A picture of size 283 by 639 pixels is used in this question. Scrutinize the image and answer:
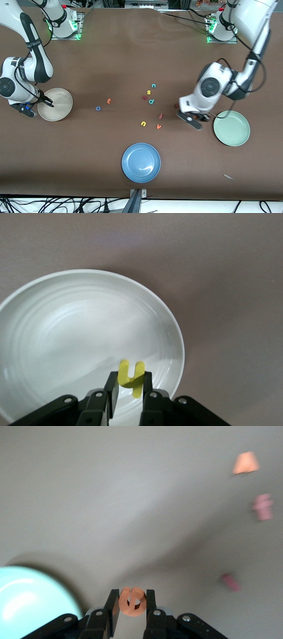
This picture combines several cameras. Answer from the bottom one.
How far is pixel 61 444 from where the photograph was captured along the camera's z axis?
0.233 m

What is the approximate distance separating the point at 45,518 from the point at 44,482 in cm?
5.1

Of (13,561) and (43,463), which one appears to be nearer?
(43,463)

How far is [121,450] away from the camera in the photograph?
0.229m

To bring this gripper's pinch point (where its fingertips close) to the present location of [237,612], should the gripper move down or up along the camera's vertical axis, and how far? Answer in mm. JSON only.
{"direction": "down", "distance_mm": 53}

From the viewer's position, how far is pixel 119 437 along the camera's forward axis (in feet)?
0.745

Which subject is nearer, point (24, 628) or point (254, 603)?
point (254, 603)

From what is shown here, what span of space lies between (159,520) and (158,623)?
0.505 feet

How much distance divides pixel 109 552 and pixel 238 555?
0.599ft

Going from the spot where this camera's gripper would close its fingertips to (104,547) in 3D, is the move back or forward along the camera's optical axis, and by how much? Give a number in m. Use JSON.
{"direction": "forward", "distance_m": 0.086}

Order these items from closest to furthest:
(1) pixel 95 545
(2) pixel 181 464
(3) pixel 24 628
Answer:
1. (2) pixel 181 464
2. (1) pixel 95 545
3. (3) pixel 24 628

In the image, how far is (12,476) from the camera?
0.244 meters

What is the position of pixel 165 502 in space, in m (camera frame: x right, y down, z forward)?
(0.032, -0.044, 0.235)

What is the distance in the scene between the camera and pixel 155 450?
22.6 centimetres

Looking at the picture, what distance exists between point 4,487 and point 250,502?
1.137ft

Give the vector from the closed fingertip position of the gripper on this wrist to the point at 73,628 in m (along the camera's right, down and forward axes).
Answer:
(-0.033, -0.004, -0.059)

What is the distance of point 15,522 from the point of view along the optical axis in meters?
0.253

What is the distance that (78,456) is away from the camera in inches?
9.22

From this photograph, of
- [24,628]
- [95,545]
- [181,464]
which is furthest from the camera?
[24,628]

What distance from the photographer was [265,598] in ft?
0.801

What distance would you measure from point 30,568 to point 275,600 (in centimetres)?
36.6

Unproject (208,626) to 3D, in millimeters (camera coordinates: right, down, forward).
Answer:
(39, 55, 102)

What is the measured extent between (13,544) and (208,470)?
30.2 centimetres

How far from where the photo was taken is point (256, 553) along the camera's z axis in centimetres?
23.6

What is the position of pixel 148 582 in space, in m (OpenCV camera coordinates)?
(0.008, 0.071, 0.253)

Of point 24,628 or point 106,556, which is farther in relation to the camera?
point 24,628

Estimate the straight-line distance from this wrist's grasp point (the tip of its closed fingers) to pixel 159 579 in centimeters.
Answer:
9.3
